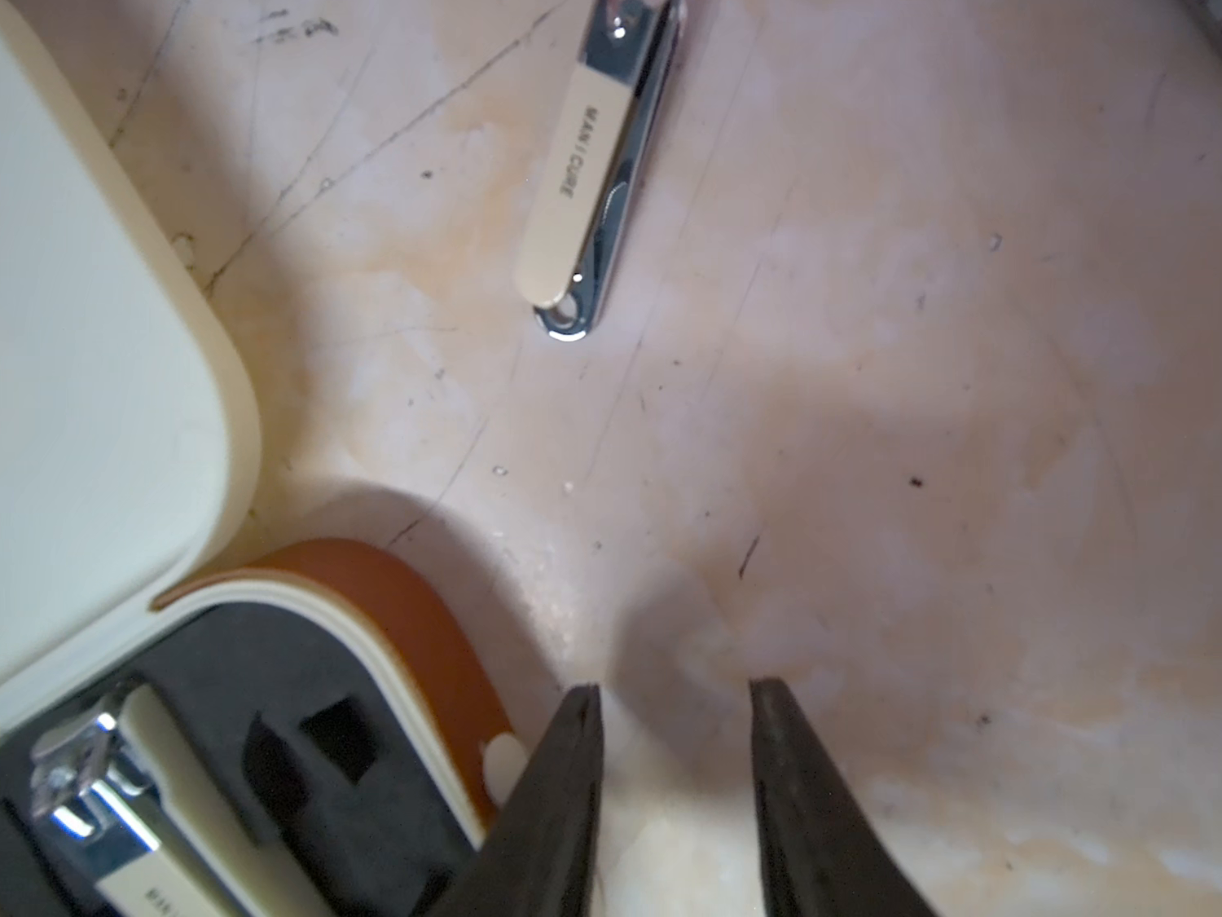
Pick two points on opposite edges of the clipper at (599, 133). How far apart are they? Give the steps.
Actual size ~ 1.7 cm
Edge pixels: (558, 121), (649, 148)
Size in pixels = sqrt((649 - 558)**2 + (148 - 121)**2) = 95 px
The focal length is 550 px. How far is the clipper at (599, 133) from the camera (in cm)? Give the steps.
Depth = focal length * actual size / size in pixels = 550 * 1.7 / 95 = 9.8 cm
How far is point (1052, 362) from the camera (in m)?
0.10
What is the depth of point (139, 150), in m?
0.11
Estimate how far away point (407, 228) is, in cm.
10.4
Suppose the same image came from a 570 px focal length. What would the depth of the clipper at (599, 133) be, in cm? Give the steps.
Depth = focal length * actual size / size in pixels = 570 * 1.7 / 95 = 10.2 cm
